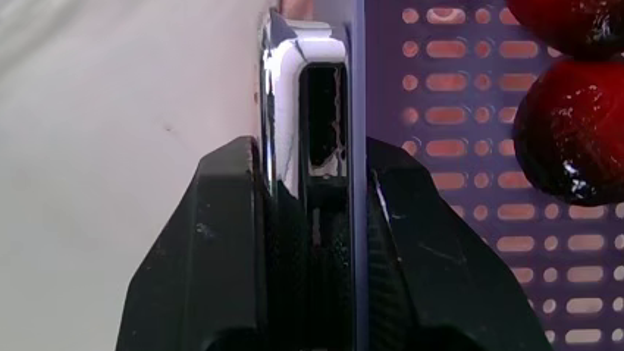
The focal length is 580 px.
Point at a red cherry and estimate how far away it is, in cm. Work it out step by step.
Location: (595, 131)
Opposite edges: (593, 205), (602, 63)
Size in the image = √((602 − 593)² + (205 − 63)²) = 142 px
True size ≈ 2.9 cm
Distance from the camera = focal length × true size / size in the image = 580 × 2.9 / 142 = 11.8 cm
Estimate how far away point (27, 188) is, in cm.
19.8
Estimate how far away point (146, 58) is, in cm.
20.3
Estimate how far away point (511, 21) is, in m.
0.137
